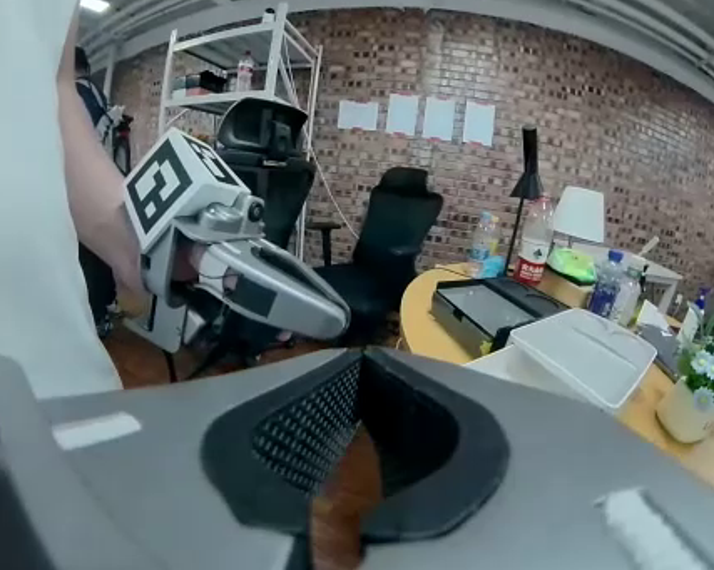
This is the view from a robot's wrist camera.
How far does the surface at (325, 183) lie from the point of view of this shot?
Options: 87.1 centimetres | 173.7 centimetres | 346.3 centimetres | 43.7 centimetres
173.7 centimetres

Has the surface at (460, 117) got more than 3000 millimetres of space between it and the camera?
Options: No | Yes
No

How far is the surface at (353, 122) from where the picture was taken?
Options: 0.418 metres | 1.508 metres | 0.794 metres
1.508 metres

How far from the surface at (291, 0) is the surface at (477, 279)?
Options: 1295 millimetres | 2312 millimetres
2312 millimetres

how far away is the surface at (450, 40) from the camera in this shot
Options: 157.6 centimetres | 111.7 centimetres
111.7 centimetres

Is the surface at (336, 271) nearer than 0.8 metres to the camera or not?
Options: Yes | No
No

